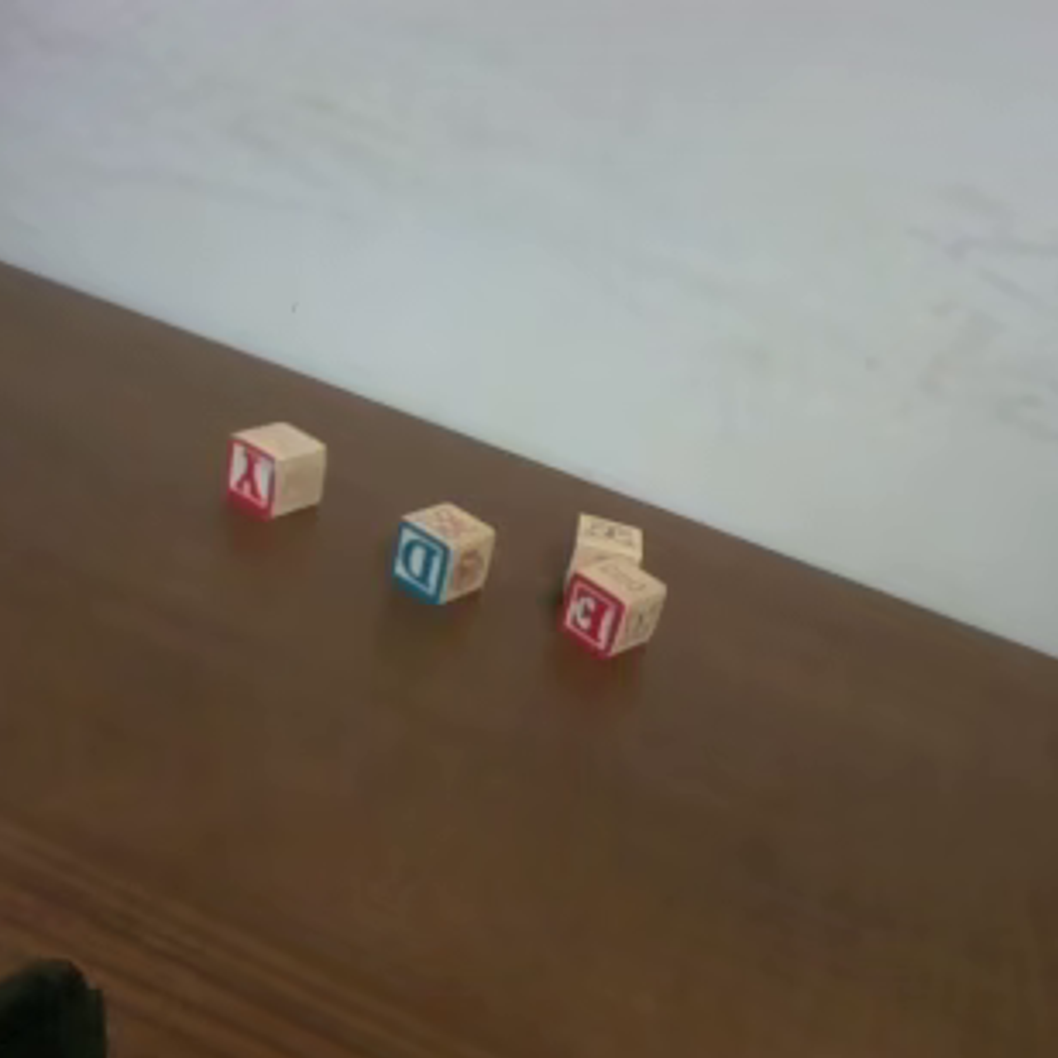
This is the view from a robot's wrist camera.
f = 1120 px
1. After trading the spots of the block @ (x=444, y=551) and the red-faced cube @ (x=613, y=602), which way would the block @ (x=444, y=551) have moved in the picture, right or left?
Right.
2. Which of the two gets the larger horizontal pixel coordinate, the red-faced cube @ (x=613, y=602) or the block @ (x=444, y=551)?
The red-faced cube.
